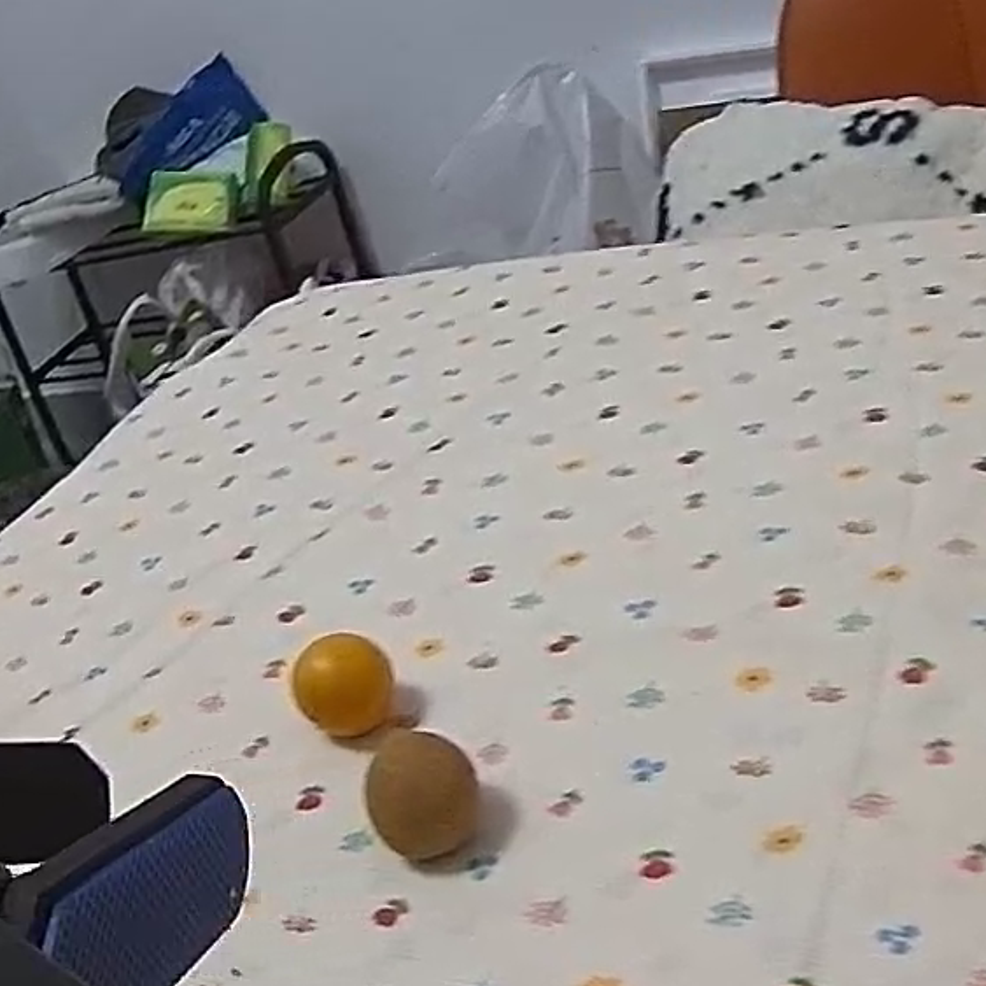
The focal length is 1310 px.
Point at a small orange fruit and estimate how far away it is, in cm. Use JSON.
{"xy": [342, 676], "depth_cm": 29.9}
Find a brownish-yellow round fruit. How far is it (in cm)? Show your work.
Location: (421, 787)
Edges: (422, 731), (422, 860)
Size in the image = 860 − 731 = 129 px
Real size ≈ 2.7 cm
Depth = focal length × real size ÷ size in the image = 1310 × 2.7 ÷ 129 = 27.4 cm
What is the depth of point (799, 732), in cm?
27.7
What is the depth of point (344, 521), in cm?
39.7
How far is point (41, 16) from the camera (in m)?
1.911
